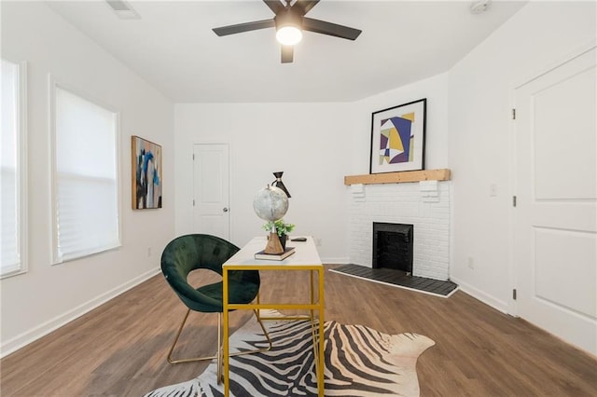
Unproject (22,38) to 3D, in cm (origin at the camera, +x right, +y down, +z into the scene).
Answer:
(-206, -120, 207)

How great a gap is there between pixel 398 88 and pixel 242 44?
7.75 feet

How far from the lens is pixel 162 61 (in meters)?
3.22

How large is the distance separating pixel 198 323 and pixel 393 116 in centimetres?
363

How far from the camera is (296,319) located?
2355 mm

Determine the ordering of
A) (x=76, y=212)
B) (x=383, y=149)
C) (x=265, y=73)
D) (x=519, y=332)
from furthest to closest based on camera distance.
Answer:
(x=383, y=149) → (x=265, y=73) → (x=76, y=212) → (x=519, y=332)

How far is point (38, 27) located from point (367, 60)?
3033mm

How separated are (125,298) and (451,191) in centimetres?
403

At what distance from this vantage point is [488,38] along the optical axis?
9.14 feet

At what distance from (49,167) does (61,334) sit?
134cm

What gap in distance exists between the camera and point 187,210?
4.62 meters

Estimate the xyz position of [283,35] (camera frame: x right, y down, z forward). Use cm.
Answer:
(-12, -128, 218)

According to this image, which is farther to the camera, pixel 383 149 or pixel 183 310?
pixel 383 149

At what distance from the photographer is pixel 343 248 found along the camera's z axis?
458 centimetres

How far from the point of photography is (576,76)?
1945mm

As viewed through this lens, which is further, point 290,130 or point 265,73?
point 290,130

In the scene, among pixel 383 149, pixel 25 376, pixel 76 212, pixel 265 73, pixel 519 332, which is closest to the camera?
pixel 25 376

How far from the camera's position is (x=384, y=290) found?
3.23 meters

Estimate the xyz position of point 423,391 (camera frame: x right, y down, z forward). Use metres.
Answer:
(0.68, 1.05, 1.50)

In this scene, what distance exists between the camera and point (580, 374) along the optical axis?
1.65 meters

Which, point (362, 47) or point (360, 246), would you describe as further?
point (360, 246)

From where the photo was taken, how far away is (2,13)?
1927 millimetres

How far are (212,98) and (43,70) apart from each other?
7.67 ft
